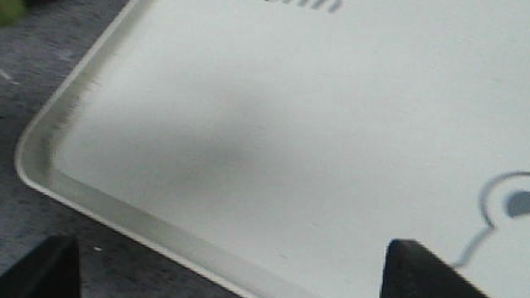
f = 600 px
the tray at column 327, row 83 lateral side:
right
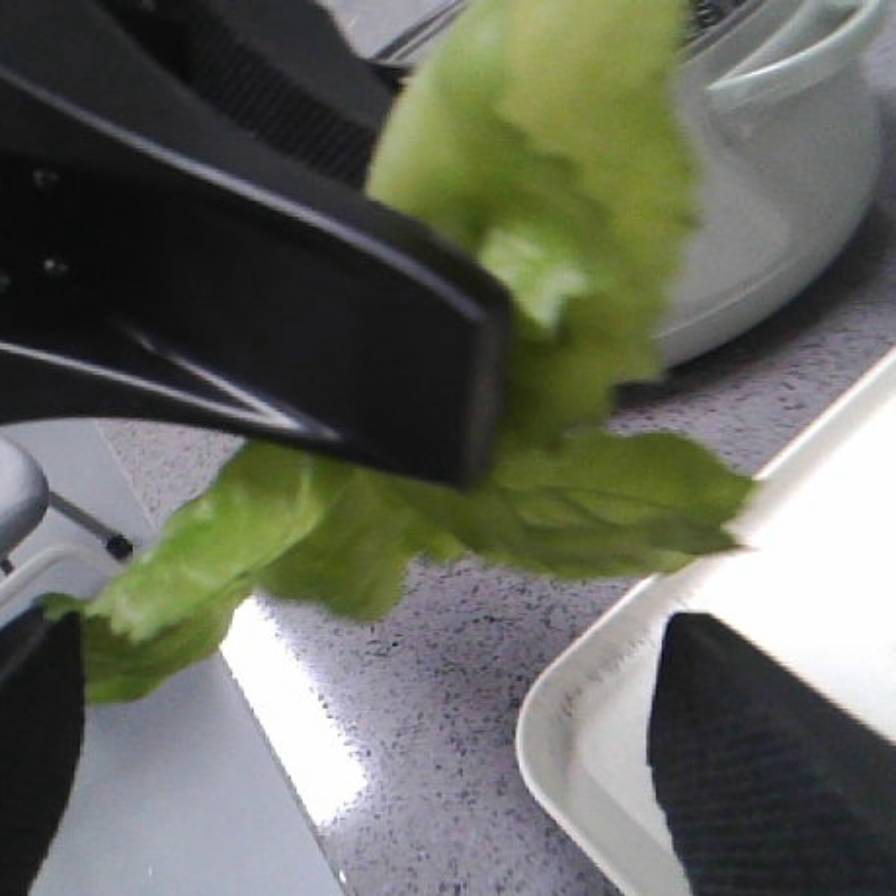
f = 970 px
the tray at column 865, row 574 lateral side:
right
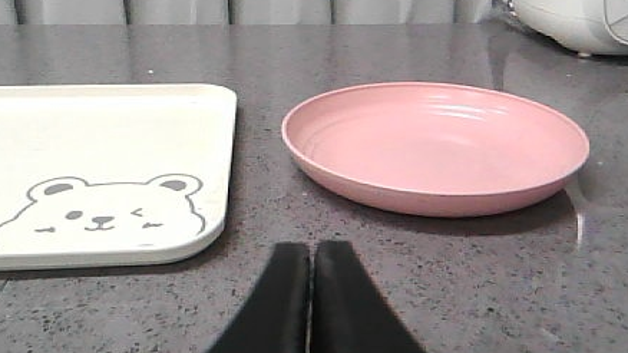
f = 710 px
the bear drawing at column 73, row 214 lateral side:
left
